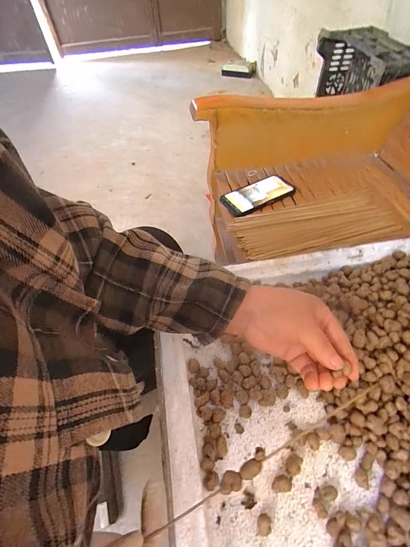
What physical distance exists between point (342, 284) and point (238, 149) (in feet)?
1.484

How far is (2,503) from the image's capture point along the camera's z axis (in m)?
0.112

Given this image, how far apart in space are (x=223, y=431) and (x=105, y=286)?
216 millimetres

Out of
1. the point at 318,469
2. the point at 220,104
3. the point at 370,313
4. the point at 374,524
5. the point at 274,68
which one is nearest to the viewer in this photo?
the point at 374,524

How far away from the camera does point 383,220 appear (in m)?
0.577

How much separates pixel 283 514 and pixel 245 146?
2.307 ft

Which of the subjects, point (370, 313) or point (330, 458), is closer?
point (330, 458)

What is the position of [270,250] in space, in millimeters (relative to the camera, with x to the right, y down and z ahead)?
(124, -43, 536)

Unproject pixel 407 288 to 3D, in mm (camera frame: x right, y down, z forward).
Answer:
(266, 20, 373)

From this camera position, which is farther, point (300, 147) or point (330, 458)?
point (300, 147)

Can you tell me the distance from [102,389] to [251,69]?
9.133 ft

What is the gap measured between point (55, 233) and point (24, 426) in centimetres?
10.2

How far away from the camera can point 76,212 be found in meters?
0.262

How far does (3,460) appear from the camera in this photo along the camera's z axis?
0.385 feet

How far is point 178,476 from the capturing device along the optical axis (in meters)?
0.279

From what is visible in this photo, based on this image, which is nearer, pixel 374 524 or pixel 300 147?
pixel 374 524

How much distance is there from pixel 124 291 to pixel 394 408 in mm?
319

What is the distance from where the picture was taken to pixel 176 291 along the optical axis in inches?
10.65

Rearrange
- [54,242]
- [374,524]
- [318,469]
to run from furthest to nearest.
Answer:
[318,469]
[374,524]
[54,242]

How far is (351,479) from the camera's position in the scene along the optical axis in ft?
0.978

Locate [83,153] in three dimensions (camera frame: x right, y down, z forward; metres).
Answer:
(-0.725, -0.715, 1.692)

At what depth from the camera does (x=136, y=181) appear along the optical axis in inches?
55.41

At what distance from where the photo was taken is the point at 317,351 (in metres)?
0.262
